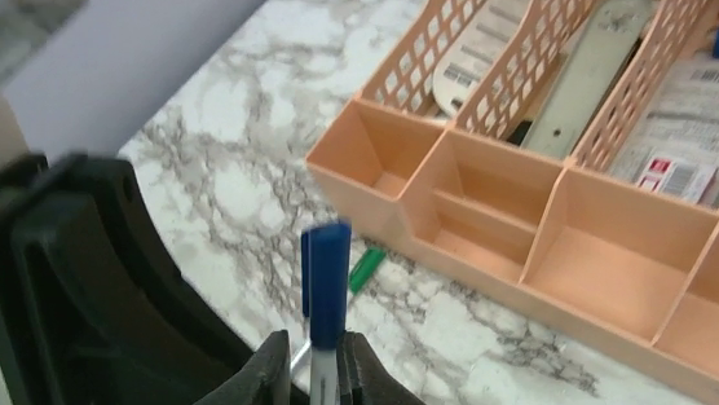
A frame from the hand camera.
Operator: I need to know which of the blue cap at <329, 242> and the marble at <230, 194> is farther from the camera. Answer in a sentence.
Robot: The marble is more distant.
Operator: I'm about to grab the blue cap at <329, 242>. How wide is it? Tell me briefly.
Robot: 1.2 centimetres wide.
